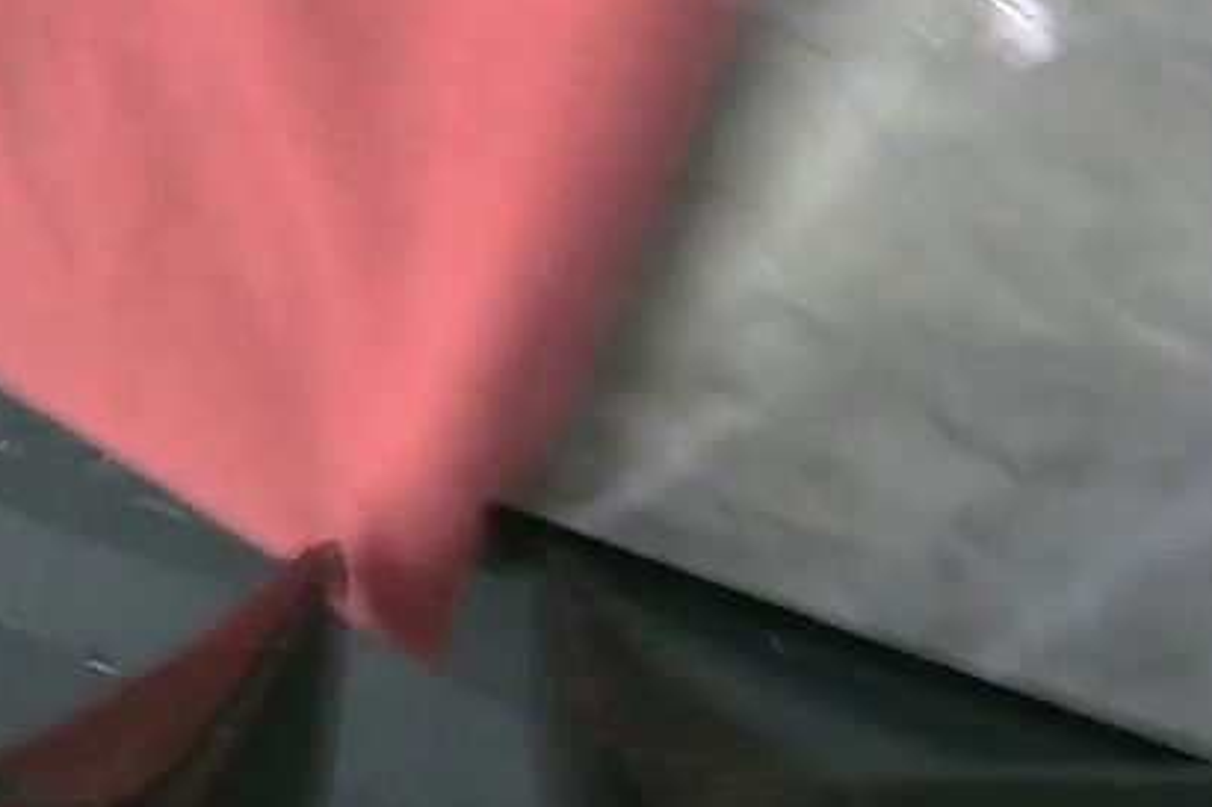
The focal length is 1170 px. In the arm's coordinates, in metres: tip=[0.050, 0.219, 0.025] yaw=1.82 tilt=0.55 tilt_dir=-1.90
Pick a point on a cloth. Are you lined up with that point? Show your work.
Cloth: at (232, 84)
Spot straight below the gripper: (443, 567)
Error right in the picture ≈ -0.029 m
Error up in the picture ≈ 0.058 m
Picture right, in the arm's axes = (cos(yaw), sin(yaw)) = (cos(1.82), sin(1.82)) = (-0.247, 0.969)
Picture up, in the arm's axes = (-sin(yaw), cos(yaw)) = (-0.969, -0.247)
Move = error right * picture right + error up * picture up = -0.029 * (-0.247, 0.969) + 0.058 * (-0.969, -0.247) = (-0.049, -0.042) m
Goal = tip + move = (0.050, 0.219) + (-0.049, -0.042) = (0.001, 0.177) m
Length of the move = sqrt((-0.049)^2 + (-0.042)^2) = 0.065 m
Lined up (within 0.02 m)? 0.065 >= 0.02, so no
